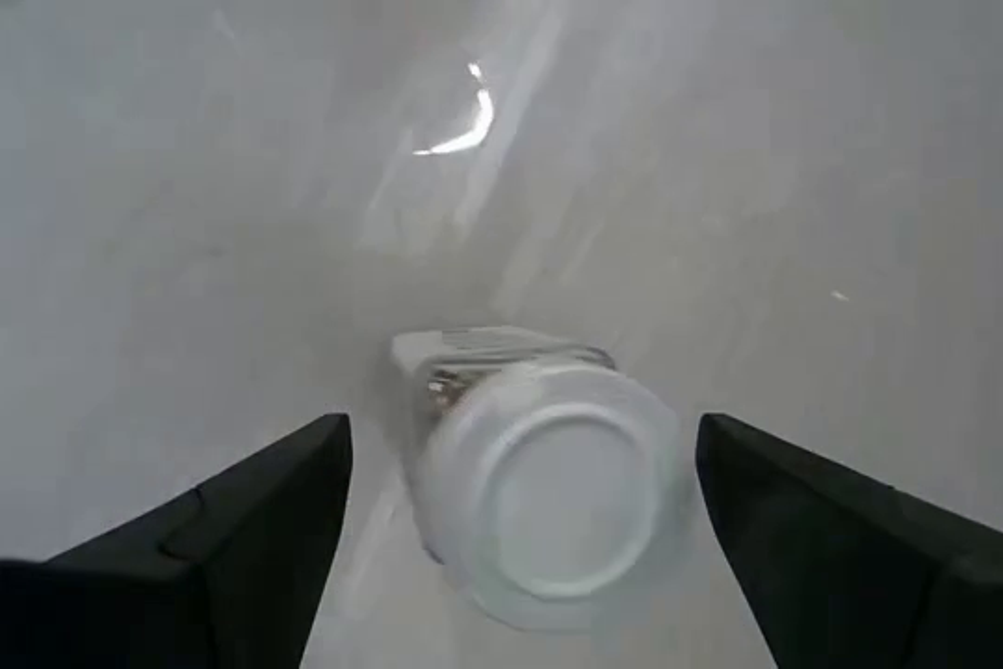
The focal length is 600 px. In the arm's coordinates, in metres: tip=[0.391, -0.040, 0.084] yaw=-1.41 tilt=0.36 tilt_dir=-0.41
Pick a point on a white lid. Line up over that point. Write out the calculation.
White lid: at (556, 487)
Where the gripper would land: (531, 444)
Offset right in the picture: about 0.000 m
Offset up in the picture: about -0.004 m
Picture right, in the arm's axes = (cos(yaw), sin(yaw)) = (cos(-1.41), sin(-1.41)) = (0.160, -0.987)
Picture up, in the arm's axes = (-sin(yaw), cos(yaw)) = (0.987, 0.160)
Move = offset right * picture right + offset up * picture up = 0.000 * (0.160, -0.987) + (-0.004) * (0.987, 0.160) = (-0.004, -0.001) m
Goal = tip + move = (0.391, -0.040) + (-0.004, -0.001) = (0.387, -0.041) m
Length of the move = sqrt((-0.004)^2 + (-0.001)^2) = 0.004 m
Lined up already (within 0.02 m)? 0.004 < 0.02, so yes
